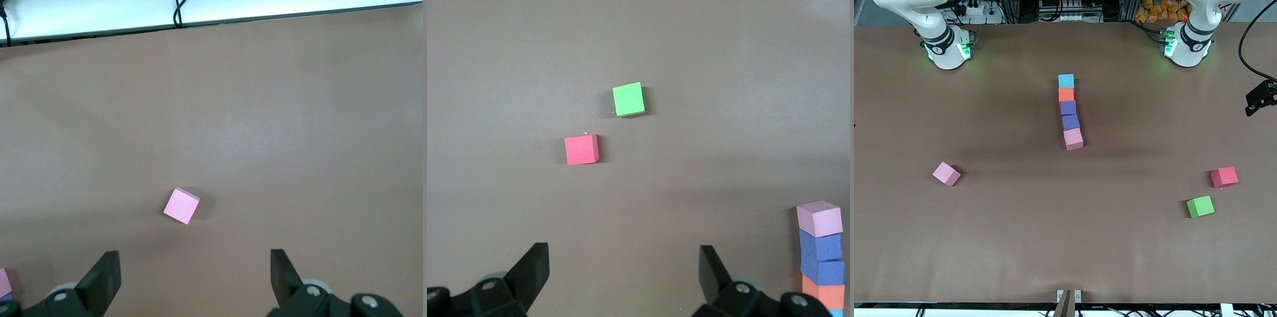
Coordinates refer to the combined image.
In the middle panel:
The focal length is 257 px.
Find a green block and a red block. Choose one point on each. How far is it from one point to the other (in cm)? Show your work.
Green block: at (627, 98), depth ≈ 53.8 cm
Red block: at (581, 148), depth ≈ 55.4 cm
Offset in the image plane ≈ 14.5 cm
Depth offset = 55.4 − 53.8 = 1.6 cm
Distance = √(offset in the image plane² + depth offset²) = √(14.5² + 1.6²) = 14.6 cm
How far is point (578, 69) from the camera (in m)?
0.589
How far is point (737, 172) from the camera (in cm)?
61.6
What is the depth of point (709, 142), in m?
0.608
